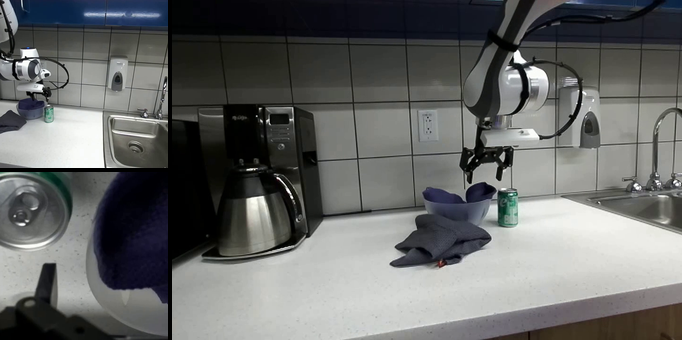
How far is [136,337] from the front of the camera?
1.384 feet

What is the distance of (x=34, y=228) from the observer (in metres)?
0.169

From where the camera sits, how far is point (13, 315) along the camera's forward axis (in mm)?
117

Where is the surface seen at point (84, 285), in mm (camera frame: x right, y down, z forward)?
(0, 35, 355)

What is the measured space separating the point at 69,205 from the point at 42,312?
7.4 centimetres

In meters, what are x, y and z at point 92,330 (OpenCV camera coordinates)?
(0.003, 0.024, 0.094)

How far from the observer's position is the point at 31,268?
336mm

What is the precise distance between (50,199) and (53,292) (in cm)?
5.3

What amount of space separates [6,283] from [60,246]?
89mm

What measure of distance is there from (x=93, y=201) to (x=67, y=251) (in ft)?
0.226

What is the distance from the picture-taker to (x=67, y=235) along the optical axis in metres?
0.303

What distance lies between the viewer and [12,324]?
114 mm

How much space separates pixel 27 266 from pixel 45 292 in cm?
21.2

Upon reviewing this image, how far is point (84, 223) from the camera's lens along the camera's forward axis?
293mm

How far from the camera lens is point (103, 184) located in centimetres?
26.4

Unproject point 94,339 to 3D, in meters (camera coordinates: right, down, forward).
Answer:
(0.003, 0.025, 0.090)

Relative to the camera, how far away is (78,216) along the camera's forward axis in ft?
0.944
